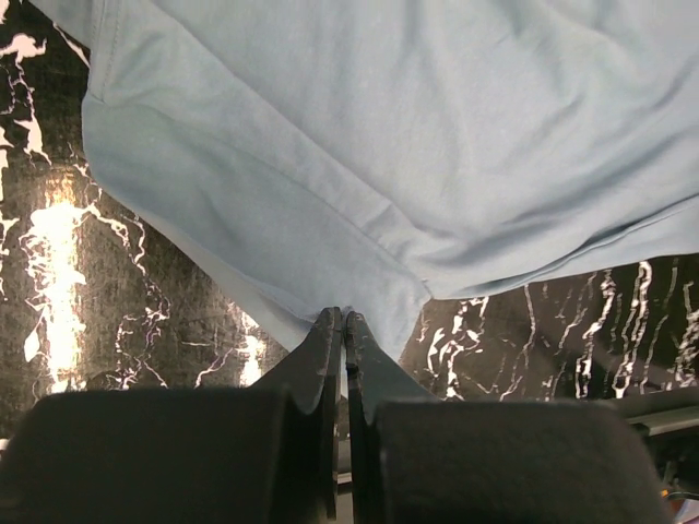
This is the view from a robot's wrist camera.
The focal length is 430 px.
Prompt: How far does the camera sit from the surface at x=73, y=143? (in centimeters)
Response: Approx. 20.8 centimeters.

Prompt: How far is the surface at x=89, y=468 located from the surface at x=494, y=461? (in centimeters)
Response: Approx. 3.0 centimeters.

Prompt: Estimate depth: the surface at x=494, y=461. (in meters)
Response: Approx. 0.031 meters.

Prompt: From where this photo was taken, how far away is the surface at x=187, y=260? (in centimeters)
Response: Approx. 24.1 centimeters.

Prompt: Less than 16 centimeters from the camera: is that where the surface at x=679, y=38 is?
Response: No.

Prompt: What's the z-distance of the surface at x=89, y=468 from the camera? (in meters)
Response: Approx. 0.031 meters.

